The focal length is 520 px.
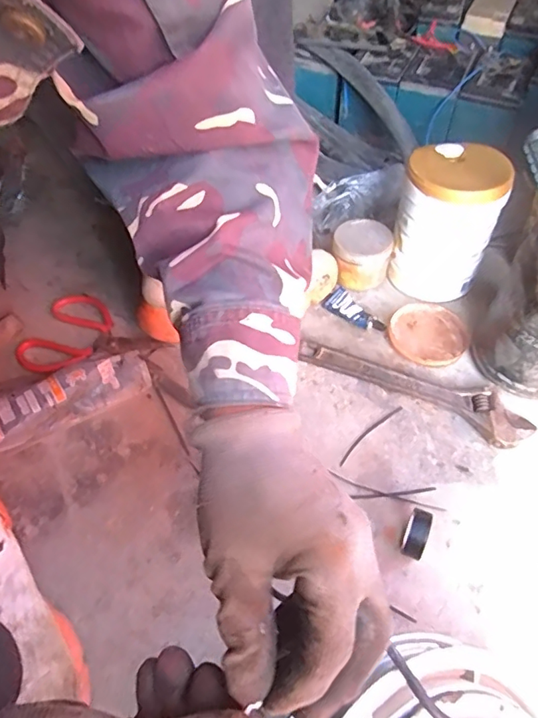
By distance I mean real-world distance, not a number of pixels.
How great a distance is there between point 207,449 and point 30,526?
0.38 metres

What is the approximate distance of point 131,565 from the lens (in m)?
0.52

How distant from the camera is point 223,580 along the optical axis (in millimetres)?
245

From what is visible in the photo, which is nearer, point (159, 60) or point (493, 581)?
point (159, 60)

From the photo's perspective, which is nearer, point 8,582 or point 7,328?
point 8,582

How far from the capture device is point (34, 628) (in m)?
0.43

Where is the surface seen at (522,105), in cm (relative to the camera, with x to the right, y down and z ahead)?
(41.5, -41.5, 84.9)

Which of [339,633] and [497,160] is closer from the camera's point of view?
[339,633]

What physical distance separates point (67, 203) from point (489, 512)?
31.83 inches

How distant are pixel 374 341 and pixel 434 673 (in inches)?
16.85

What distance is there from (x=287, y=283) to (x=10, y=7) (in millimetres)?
187

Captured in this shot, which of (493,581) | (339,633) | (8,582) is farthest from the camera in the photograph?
(493,581)

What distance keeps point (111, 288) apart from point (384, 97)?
543 mm

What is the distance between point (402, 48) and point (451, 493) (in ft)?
2.66

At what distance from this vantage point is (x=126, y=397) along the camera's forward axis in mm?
630

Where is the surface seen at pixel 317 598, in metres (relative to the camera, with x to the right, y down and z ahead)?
(0.022, 0.106, 0.231)

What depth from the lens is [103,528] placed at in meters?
0.55

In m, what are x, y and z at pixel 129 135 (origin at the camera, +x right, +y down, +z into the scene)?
(-0.081, -0.129, 0.300)

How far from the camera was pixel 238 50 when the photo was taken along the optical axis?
0.30 metres

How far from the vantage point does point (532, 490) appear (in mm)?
559

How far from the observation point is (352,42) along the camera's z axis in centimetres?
93.6

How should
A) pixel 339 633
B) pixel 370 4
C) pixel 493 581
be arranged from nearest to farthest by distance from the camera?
pixel 339 633
pixel 493 581
pixel 370 4

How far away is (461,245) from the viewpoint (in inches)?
25.96
